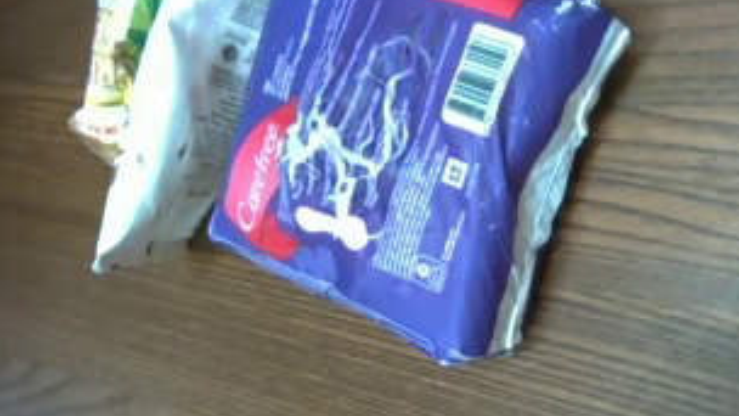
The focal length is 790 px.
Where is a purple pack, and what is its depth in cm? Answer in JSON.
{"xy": [438, 54], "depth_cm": 25.5}
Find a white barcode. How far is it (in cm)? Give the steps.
Pixel: (492, 49)
Endpoints: (464, 127), (500, 29)
Size in the image = √((500 - 464)² + (127 - 29)²) = 104 px
Actual size ≈ 3.2 cm
Depth = focal length · actual size / size in the image = 790 · 3.2 / 104 = 24.3 cm
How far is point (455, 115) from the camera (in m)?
0.254
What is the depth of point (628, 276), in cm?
28.9
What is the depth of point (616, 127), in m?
0.289
